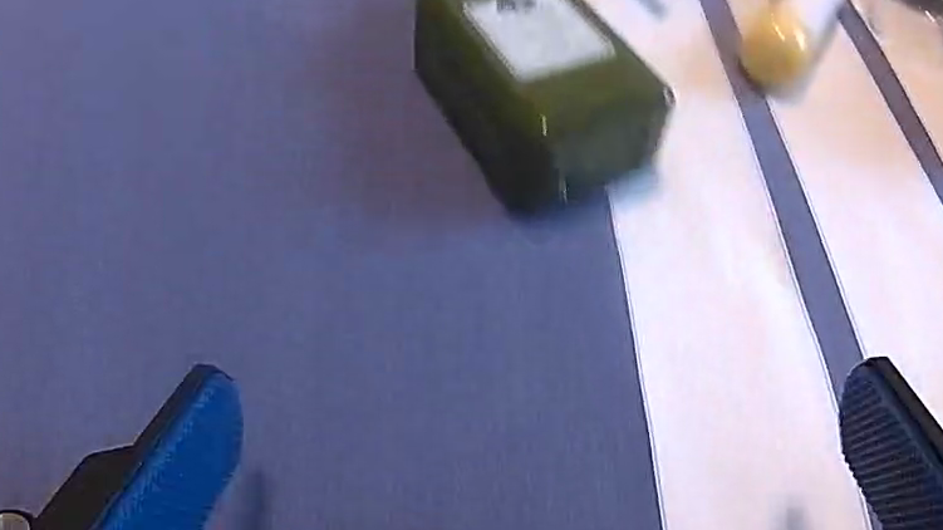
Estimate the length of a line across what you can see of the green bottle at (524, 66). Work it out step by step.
Real span ≈ 4.4 cm
Opposite edges: (447, 118), (599, 17)
Span in the image = √((599 − 447)² + (118 − 17)²) = 182 px
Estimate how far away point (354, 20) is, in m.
0.211
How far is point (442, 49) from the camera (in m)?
0.183
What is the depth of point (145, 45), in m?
0.193
